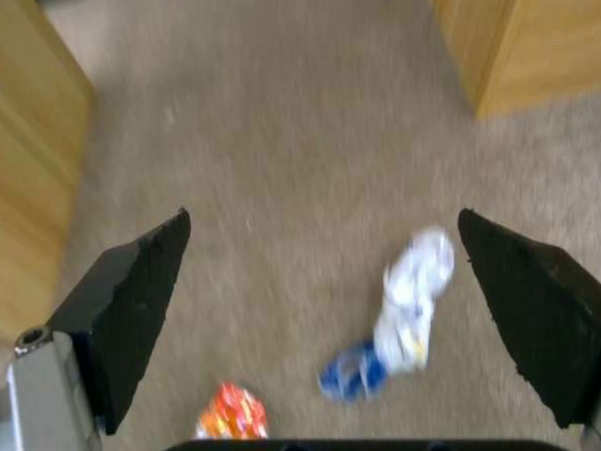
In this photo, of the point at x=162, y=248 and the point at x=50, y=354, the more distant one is the point at x=162, y=248.
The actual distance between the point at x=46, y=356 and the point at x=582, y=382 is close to 12 cm.
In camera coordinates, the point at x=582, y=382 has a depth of 7 cm.
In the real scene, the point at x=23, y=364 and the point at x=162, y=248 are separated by 4 cm, point to point.
